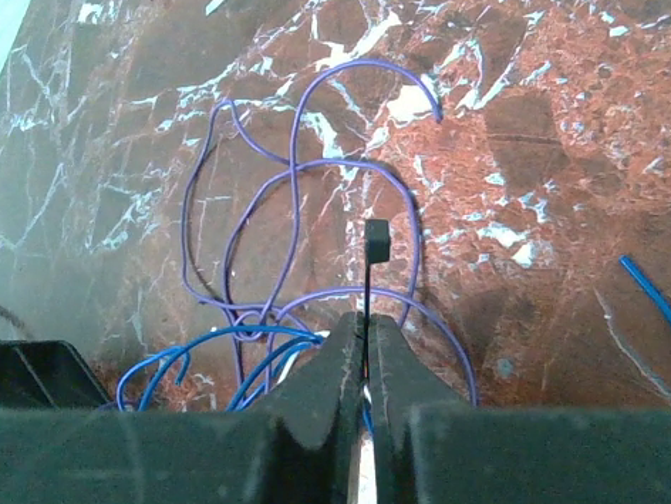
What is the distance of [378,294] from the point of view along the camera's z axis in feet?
0.574

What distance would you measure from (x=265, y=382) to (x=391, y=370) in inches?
4.47

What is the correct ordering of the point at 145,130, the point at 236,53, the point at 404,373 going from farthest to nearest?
1. the point at 145,130
2. the point at 236,53
3. the point at 404,373

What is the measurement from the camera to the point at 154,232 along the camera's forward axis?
290 mm

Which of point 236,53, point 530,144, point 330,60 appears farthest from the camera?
point 236,53

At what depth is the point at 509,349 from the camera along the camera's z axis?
0.464 feet

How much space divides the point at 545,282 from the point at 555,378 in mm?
24

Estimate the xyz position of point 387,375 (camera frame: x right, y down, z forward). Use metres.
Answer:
(0.009, 0.021, 0.096)

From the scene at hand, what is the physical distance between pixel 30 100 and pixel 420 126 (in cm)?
45.2

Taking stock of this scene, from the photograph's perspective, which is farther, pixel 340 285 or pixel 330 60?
pixel 330 60

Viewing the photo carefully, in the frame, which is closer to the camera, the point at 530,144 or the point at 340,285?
the point at 530,144

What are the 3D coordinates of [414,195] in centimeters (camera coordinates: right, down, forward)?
(2.5, -1.8, 17.6)

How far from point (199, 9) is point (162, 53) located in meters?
0.038

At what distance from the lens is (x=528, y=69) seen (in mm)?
158

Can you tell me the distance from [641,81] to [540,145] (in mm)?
29

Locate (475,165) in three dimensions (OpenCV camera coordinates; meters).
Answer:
(0.041, -0.025, 0.163)

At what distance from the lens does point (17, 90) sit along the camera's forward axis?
550mm

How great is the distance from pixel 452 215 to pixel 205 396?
0.127 m

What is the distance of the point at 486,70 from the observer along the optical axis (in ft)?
0.551

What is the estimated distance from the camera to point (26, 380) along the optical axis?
0.252 meters

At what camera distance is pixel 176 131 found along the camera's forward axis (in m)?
0.300

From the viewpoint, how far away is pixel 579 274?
0.133 m

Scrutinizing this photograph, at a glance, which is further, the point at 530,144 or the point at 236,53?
the point at 236,53
